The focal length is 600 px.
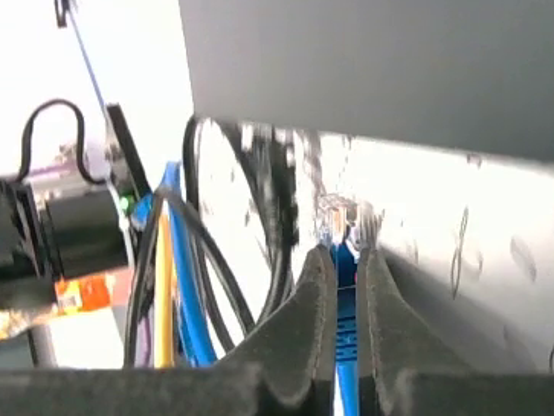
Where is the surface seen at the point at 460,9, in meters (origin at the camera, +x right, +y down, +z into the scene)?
(0.021, -0.023, 0.066)

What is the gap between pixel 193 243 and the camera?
22.5cm

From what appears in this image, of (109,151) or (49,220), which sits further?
(109,151)

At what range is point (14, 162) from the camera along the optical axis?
2.554 ft

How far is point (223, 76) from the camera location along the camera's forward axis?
0.495 feet

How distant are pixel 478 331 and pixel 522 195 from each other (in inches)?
1.33

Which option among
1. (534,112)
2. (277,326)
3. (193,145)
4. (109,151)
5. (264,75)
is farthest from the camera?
(109,151)

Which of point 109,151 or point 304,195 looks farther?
point 109,151

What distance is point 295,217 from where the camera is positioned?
0.187m

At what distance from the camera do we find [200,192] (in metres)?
0.292

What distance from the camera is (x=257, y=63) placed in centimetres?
12.8

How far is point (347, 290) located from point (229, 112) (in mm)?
61

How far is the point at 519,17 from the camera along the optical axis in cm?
5.8

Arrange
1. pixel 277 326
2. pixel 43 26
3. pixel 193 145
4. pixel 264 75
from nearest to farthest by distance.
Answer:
1. pixel 277 326
2. pixel 264 75
3. pixel 193 145
4. pixel 43 26

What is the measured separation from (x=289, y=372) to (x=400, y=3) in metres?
0.050

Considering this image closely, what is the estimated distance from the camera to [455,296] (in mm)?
123

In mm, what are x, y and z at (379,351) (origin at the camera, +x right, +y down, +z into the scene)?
(14, 20, 82)

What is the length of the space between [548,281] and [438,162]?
1.30 inches

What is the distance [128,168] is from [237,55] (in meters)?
0.330

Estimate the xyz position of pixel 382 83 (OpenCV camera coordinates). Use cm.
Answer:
(1.5, -1.8, 8.6)

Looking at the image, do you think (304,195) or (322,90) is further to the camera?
(304,195)

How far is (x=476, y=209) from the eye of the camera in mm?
110

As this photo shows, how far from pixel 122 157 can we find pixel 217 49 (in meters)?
0.330
